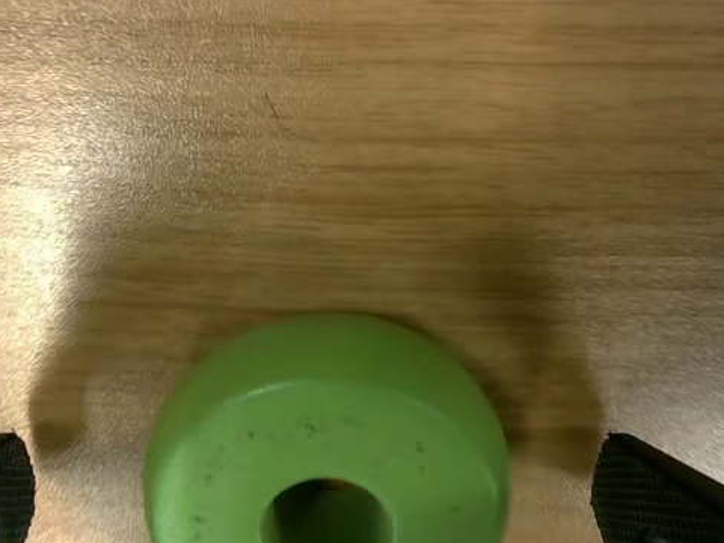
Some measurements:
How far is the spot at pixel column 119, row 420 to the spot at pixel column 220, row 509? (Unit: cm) Approximately 2.9 centimetres.
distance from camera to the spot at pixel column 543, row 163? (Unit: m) Approximately 0.083 metres.
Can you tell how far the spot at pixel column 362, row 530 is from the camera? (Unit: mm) Approximately 86 millimetres.
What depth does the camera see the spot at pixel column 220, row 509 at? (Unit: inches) Approximately 3.0 inches.
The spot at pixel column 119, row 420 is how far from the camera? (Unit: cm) Approximately 9.5 centimetres.
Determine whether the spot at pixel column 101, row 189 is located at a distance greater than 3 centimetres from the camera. Yes.
